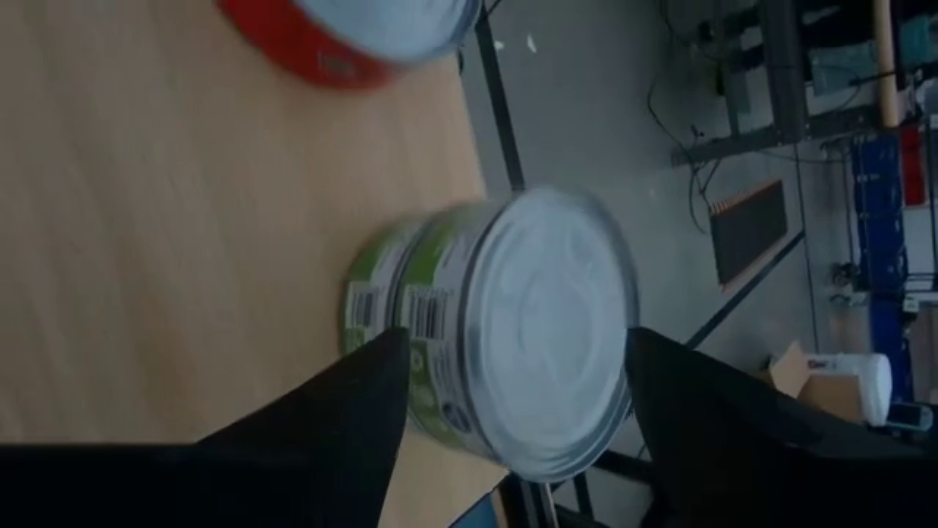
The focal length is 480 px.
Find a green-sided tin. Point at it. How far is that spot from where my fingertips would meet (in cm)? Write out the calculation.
Where the fingertips would meet: pixel (519, 347), depth: about 10.9 cm
Green-sided tin: pixel (497, 346), depth: about 12.7 cm
Ahead = object depth - fingertip depth = 12.7 - 10.9 = 1.8 cm
Right of the fingertips: about -0.4 cm
Down from the fingertips: about 0.3 cm
Straight-line distance = sqrt(ahead^2 + right^2 + down^2) = sqrt(1.8^2 + (-0.4)^2 + 0.3^2) = 1.9 cm
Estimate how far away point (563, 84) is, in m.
1.700
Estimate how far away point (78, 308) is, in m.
0.112
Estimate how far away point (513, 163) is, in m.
1.486
